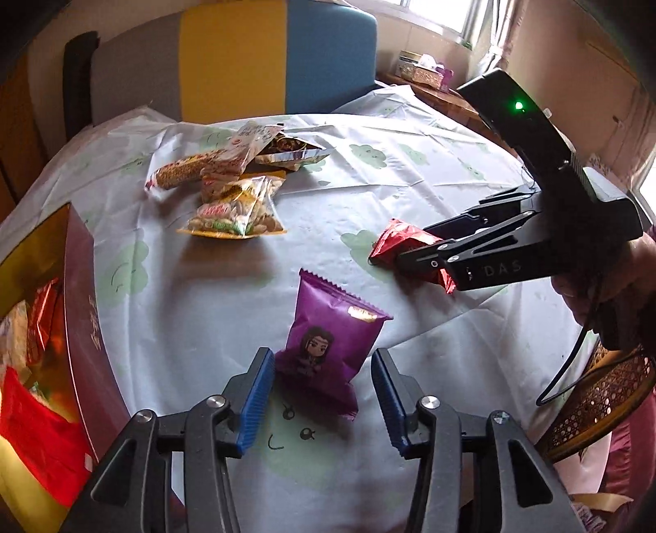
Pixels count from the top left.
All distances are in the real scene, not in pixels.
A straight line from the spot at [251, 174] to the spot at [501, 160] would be 60.0 cm long.
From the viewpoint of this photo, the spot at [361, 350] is 11.7 cm away.
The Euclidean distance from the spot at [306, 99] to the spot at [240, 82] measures 25.6 cm.
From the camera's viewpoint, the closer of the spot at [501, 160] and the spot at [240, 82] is the spot at [501, 160].
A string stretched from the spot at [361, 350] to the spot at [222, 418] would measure 7.1 cm.
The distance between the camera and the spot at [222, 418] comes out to 7.0 cm.
